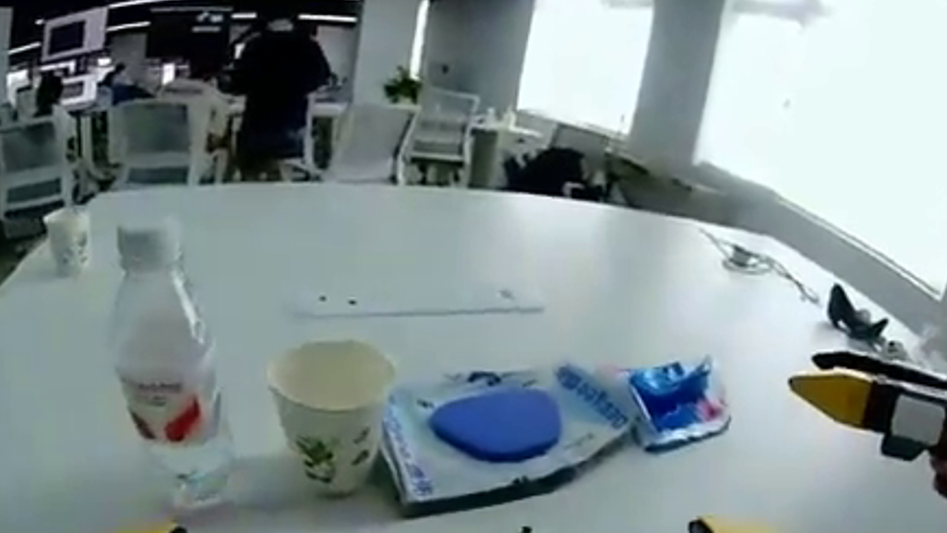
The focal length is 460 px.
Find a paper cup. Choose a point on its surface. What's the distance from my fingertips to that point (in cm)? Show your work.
Where the fingertips would meet: pixel (413, 512), depth ≈ 12.4 cm
Paper cup: pixel (328, 387), depth ≈ 28.4 cm
Ahead = object depth − fingertip depth = 28.4 − 12.4 = 16.0 cm
Right of the fingertips ≈ -5.7 cm
Down from the fingertips ≈ -1.7 cm
Total distance = √(ahead² + right² + down²) = √(16.0² + (-5.7)² + (-1.7)²) = 17.1 cm
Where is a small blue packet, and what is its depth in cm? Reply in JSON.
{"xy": [677, 407], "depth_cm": 40.0}
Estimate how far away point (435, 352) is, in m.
0.445
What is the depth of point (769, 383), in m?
0.479
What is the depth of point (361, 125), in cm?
197.2
